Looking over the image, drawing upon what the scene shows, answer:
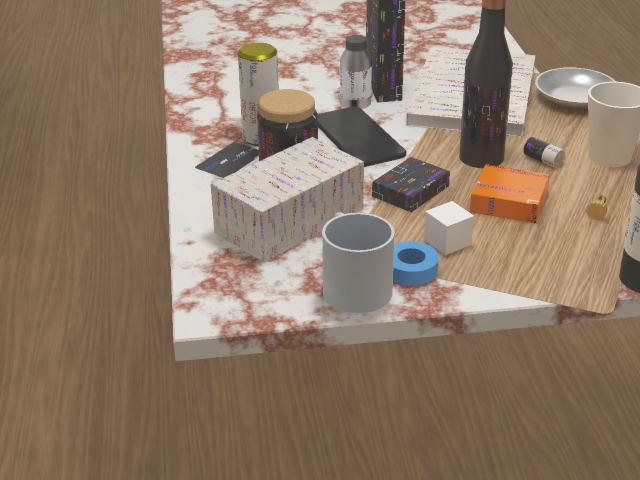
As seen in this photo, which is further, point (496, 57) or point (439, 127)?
point (439, 127)

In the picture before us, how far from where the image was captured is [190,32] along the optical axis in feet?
5.95

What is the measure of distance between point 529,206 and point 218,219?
0.37 m

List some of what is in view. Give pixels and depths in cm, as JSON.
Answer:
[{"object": "cup", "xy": [613, 122], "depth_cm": 136.4}, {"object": "box", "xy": [509, 193], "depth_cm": 130.3}]

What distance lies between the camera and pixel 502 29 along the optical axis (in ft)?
4.34

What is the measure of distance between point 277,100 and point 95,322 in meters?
1.15

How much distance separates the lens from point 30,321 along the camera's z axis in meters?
2.36

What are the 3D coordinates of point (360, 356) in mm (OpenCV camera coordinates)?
(85, 245, 2242)

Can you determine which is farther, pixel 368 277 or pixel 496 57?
pixel 496 57

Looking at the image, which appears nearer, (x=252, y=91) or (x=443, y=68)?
(x=252, y=91)

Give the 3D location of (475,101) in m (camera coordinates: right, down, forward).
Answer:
(0.199, -0.177, 1.362)

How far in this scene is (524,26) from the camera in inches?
147.24

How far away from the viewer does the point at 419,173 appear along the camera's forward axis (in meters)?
1.35

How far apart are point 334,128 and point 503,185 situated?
285mm

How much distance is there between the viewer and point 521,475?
6.406ft

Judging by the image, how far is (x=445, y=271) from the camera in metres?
1.21

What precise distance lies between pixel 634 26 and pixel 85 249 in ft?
7.09

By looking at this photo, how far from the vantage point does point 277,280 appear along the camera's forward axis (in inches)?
47.36
